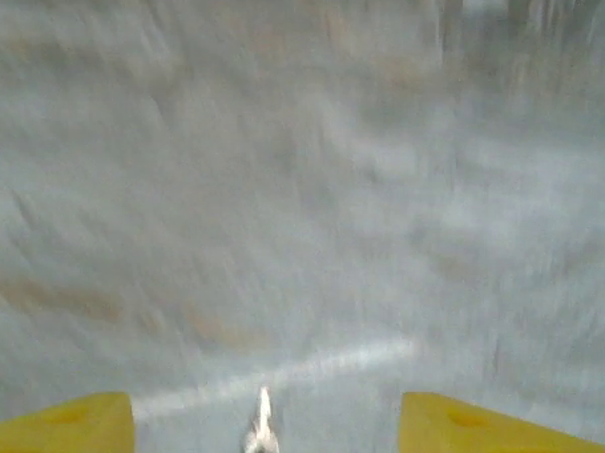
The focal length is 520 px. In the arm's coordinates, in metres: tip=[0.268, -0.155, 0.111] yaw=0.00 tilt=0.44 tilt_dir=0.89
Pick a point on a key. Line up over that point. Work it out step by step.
Key: pixel (259, 448)
Going straight down, the gripper lands at: (187, 294)
Error right in the image ≈ 0.027 m
Error up in the image ≈ -0.064 m
Image right, in the arm's axes = (cos(yaw), sin(yaw)) = (cos(0.00), sin(0.00)) = (1.000, 0.000)
Image up, in the arm's axes = (-sin(yaw), cos(yaw)) = (0.000, 1.000)
Move = error right × image right + error up × image up = 0.027 × (1.000, 0.000) + (-0.064) × (0.000, 1.000) = (0.027, -0.064) m
New position = tip + move = (0.268, -0.155) + (0.027, -0.064) = (0.295, -0.219) m
Length of the move = √(0.027² + (-0.064)²) = 0.069 m
Lined up already (within 0.02 m)? 0.069 ≥ 0.02, so no
